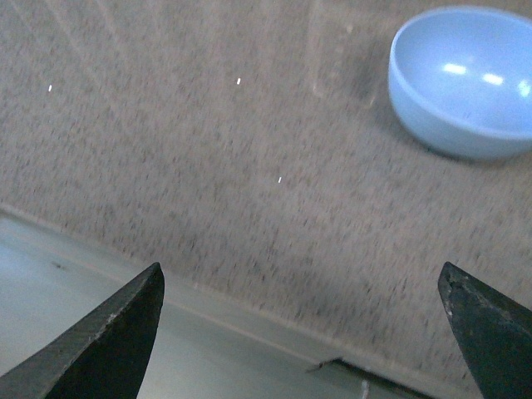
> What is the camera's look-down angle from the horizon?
Approximately 59°.
